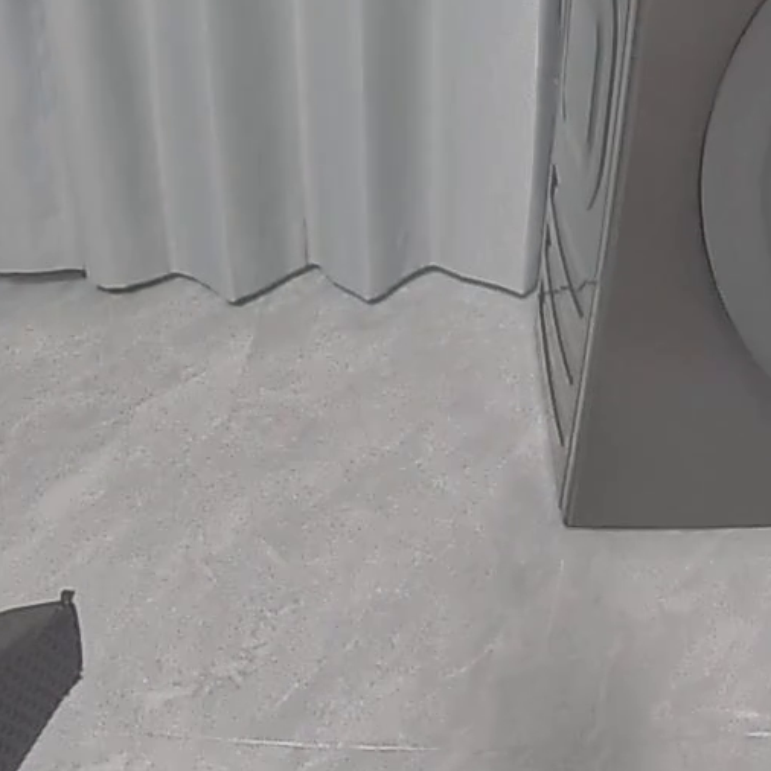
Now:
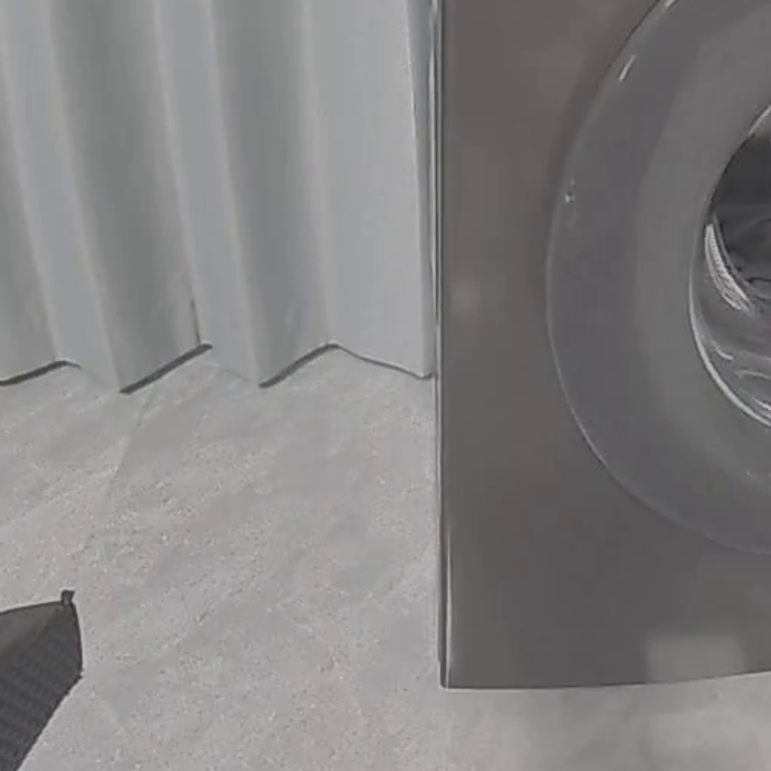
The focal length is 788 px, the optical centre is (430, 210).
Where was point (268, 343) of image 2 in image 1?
[382, 261]
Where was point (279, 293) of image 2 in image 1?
[394, 202]
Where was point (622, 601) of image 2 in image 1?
[725, 447]
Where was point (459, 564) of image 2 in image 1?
[600, 407]
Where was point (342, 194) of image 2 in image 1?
[459, 114]
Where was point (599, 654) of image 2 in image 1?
[700, 499]
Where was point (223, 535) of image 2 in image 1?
[354, 409]
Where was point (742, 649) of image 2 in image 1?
out of view
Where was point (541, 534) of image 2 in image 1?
[670, 380]
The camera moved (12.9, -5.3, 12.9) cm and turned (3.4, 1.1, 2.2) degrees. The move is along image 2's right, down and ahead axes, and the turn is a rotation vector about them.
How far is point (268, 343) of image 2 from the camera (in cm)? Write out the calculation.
Same point in image 1: (382, 261)
Lens distortion: small
With the camera's turn undone = (382, 261) rotated by (-3.4, -1.1, -2.2) degrees = (369, 310)
Parallax in x = 369 − 268 = 101 px
Pixels from centre = 369 − 430 = -61 px
Depth = (focal length × move right − pixels from centre × move ahead) / parallax = (788 × 12.9 − (-61) × 12.9) / 101 = (10165.2 − (-786.9)) / 101 = 10952.1 / 101 = 108.4 cm
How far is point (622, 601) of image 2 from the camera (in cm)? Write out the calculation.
Same point in image 1: (725, 447)
Lens distortion: too large to triangulate
Depth by eye ≈ 59.0 cm
